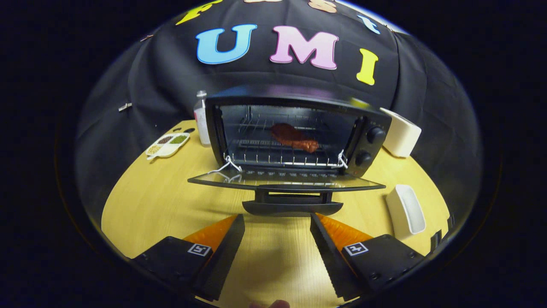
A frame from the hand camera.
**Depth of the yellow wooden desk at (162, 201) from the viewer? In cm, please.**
21.7 cm.

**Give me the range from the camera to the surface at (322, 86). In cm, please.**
62.8 cm.

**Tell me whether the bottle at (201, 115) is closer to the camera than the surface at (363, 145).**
No.

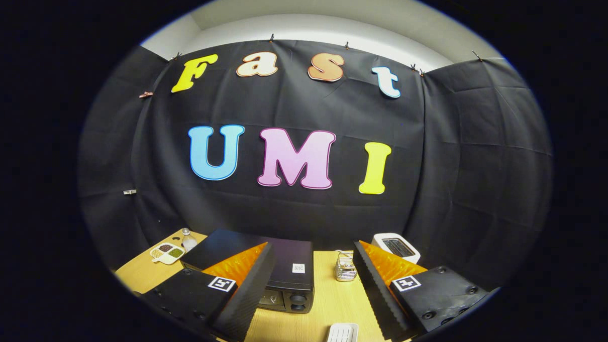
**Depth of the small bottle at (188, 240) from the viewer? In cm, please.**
42.7 cm.

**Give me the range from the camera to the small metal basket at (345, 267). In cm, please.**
43.6 cm.

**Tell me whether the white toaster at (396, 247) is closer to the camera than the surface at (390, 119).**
Yes.

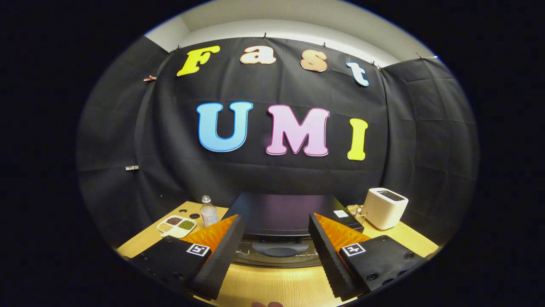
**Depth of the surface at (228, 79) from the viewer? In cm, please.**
67.7 cm.

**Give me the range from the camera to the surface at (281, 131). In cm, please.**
74.6 cm.

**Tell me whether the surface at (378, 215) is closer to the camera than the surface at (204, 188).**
Yes.

